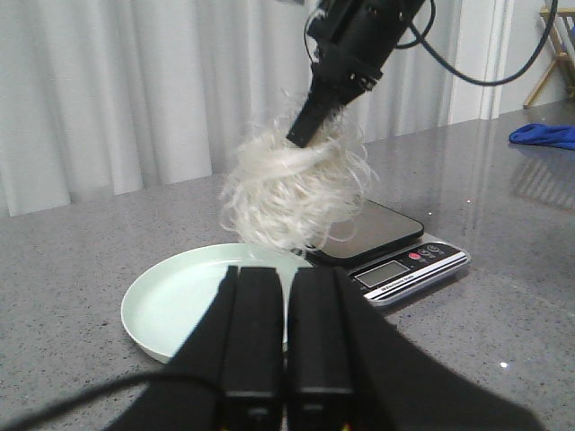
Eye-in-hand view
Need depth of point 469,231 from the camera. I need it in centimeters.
56.0 cm.
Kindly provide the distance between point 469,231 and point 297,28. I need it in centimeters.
49.5 cm.
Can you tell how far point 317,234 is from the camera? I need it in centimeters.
38.7 cm.
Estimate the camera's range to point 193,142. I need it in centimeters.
76.7 cm.
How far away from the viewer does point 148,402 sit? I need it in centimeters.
6.6 cm.
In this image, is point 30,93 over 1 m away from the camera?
Nope.
